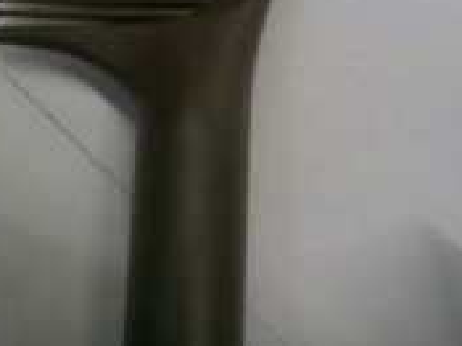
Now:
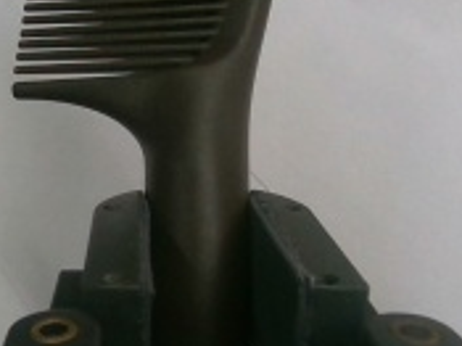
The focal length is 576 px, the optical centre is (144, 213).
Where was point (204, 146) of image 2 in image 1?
moved
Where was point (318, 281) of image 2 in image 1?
on the gripper
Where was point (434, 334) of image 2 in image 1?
on the gripper
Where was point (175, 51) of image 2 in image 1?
moved
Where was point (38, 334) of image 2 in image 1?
on the gripper
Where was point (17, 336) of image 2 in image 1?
on the gripper
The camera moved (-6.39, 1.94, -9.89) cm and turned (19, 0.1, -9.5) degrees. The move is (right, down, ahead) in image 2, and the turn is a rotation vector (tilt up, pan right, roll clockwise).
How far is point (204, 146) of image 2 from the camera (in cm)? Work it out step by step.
In image 1: it moved, so can't triangulate
Estimated depth ~ 9.0 cm
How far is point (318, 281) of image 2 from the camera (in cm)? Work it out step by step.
In image 1: it moves with the camera, so can't triangulate
Estimated depth ~ 7.2 cm
